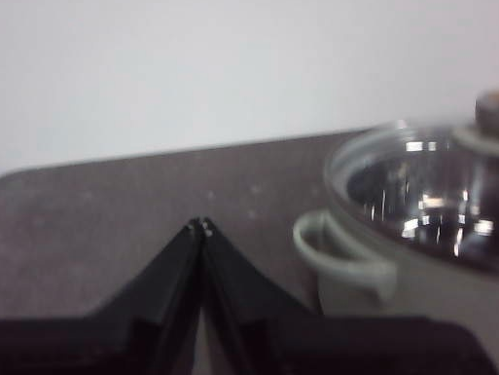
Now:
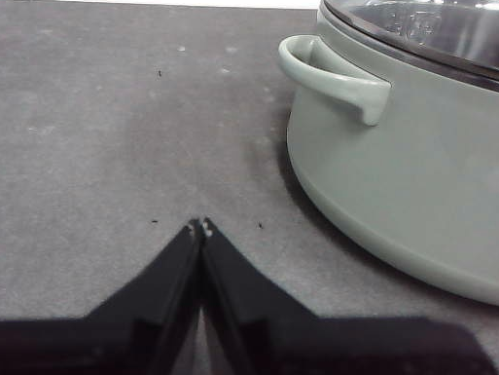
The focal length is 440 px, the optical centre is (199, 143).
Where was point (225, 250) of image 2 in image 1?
on the gripper
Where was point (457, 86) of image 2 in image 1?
[453, 272]
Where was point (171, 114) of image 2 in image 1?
hidden
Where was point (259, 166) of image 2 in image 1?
hidden
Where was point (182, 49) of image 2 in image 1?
[211, 196]
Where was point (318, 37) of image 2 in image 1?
[327, 213]
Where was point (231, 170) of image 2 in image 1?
hidden
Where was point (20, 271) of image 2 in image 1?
out of view
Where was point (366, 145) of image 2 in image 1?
hidden
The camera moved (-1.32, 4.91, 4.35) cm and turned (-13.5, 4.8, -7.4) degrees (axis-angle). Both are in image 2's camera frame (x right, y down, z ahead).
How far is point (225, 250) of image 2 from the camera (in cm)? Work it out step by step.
Same point in image 1: it moves with the camera, so can't triangulate
Estimated depth ~ 10.8 cm
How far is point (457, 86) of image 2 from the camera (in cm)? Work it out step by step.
Same point in image 1: (453, 272)
Lens distortion: small
Without the rotation = (453, 272) rotated by (13.5, -4.8, 7.4) degrees = (385, 188)
Disparity in y = 188 - 86 = 102 px
Pixels from centre = 188 - 143 = 45 px
Depth = (focal length * move down - pixels from centre * move ahead) / disparity = (440 * 4.91 - 45 * 4.35) / 102 = (2160.4 - 195.75) / 102 = 1964.65 / 102 = 19.3 cm
